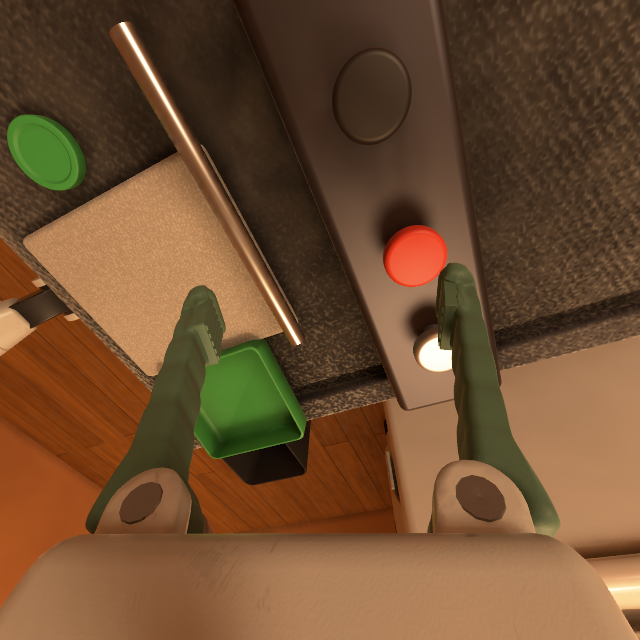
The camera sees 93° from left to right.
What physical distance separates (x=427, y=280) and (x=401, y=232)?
4.1 centimetres

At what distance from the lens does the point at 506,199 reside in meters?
0.247

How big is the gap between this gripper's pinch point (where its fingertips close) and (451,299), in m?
0.070

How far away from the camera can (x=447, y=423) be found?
29.50 inches

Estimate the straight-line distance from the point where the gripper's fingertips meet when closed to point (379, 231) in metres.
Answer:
0.089

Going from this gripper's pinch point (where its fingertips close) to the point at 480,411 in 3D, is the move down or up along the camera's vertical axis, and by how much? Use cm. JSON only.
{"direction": "down", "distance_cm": 3.8}

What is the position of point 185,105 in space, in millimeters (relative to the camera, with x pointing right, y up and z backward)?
(-100, 159, -223)

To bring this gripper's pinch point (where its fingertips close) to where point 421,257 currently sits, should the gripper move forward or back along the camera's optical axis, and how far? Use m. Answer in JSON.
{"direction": "forward", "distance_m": 0.033}

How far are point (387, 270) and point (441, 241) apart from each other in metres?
0.040

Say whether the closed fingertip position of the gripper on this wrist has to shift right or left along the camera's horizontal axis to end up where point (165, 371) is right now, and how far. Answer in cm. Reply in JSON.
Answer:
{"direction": "left", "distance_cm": 6.3}

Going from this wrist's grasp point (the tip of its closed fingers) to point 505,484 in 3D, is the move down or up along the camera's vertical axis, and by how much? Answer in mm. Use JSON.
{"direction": "down", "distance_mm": 48}

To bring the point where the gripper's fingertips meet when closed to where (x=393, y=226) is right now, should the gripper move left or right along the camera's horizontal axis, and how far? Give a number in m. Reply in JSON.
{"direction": "right", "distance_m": 0.053}

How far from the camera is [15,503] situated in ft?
4.981

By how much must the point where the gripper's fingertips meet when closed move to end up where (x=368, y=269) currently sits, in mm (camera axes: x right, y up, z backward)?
(37, 29, -71)

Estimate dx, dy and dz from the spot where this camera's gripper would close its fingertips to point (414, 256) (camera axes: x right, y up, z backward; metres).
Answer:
(0.063, 0.032, -0.033)

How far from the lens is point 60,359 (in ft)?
4.387

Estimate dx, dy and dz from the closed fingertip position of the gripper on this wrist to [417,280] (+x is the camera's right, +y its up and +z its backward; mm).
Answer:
(68, 16, -42)

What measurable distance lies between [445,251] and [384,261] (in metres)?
0.042

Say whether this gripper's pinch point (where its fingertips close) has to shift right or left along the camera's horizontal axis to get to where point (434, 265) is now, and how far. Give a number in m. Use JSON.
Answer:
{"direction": "right", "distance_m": 0.078}

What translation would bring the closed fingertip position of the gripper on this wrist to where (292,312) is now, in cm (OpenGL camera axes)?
(-3.1, -0.5, -12.6)
